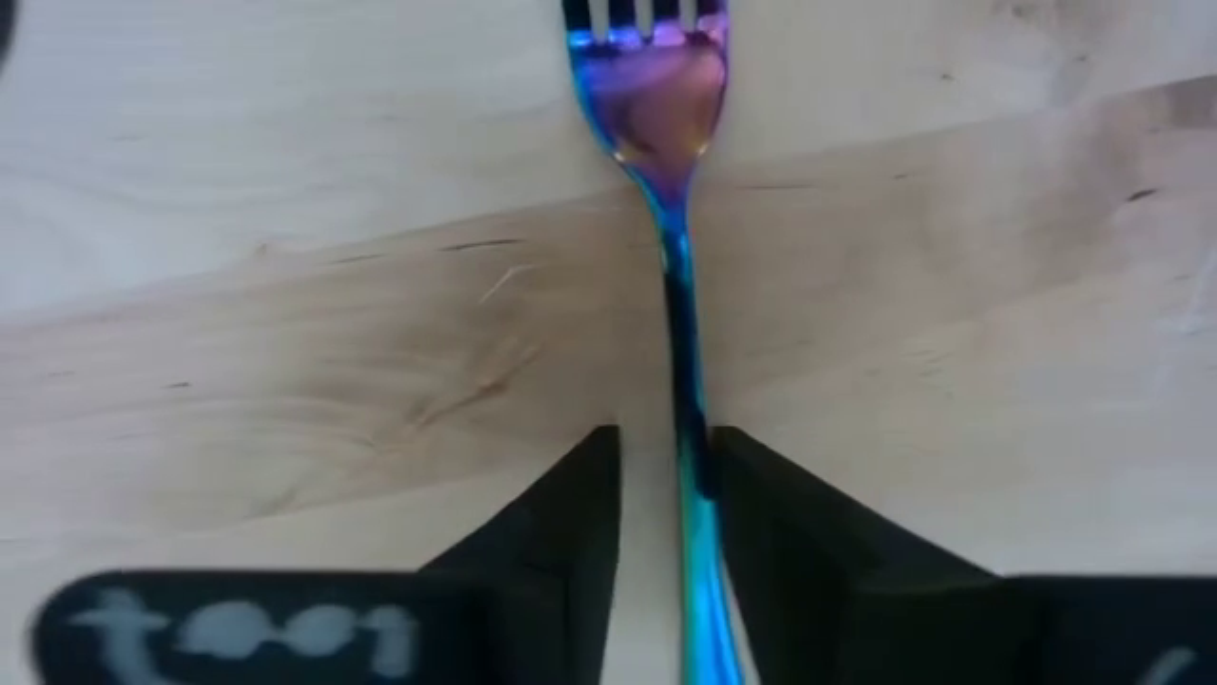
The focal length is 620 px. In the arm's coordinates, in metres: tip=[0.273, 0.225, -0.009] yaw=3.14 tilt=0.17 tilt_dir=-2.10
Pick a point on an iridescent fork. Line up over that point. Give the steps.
Iridescent fork: at (666, 115)
Spot straight below the gripper: (669, 456)
Error right in the image ~ -0.003 m
Error up in the image ~ 0.056 m
Image right, in the arm's axes = (cos(yaw), sin(yaw)) = (cos(3.14), sin(3.14)) = (-1.000, 0.002)
Image up, in the arm's axes = (-sin(yaw), cos(yaw)) = (-0.002, -1.000)
Move = error right * image right + error up * image up = -0.003 * (-1.000, 0.002) + 0.056 * (-0.002, -1.000) = (0.003, -0.056) m
Goal = tip + move = (0.273, 0.225) + (0.003, -0.056) = (0.276, 0.169) m
Distance to move = sqrt(0.003**2 + (-0.056)**2) = 0.056 m
Lined up before moving (within 0.02 m)? 0.056 >= 0.02, so no
